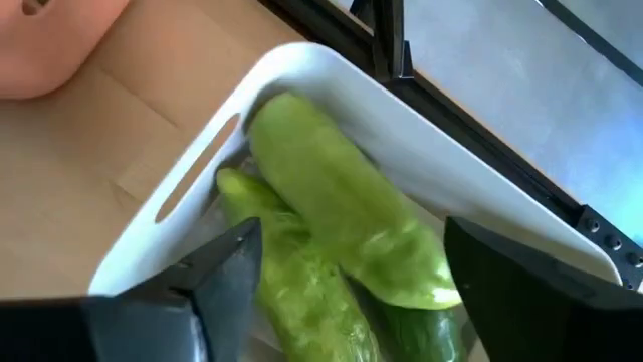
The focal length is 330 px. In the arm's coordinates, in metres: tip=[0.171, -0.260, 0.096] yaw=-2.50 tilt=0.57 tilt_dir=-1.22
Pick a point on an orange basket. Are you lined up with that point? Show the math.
Orange basket: pixel (52, 29)
Where the gripper would land: (328, 237)
Error right in the picture: about -0.129 m
Error up in the picture: about 0.094 m
Picture right, in the arm's axes = (cos(yaw), sin(yaw)) = (cos(-2.50), sin(-2.50)) = (-0.801, -0.598)
Picture up, in the arm's axes = (-sin(yaw), cos(yaw)) = (0.598, -0.801)
Move = error right * picture right + error up * picture up = -0.129 * (-0.801, -0.598) + 0.094 * (0.598, -0.801) = (0.160, 0.002) m
Target = tip + move = (0.171, -0.260) + (0.160, 0.002) = (0.331, -0.258) m
Distance to move = sqrt(0.160^2 + 0.002^2) = 0.160 m
Lined up (within 0.02 m)? 0.160 >= 0.02, so no
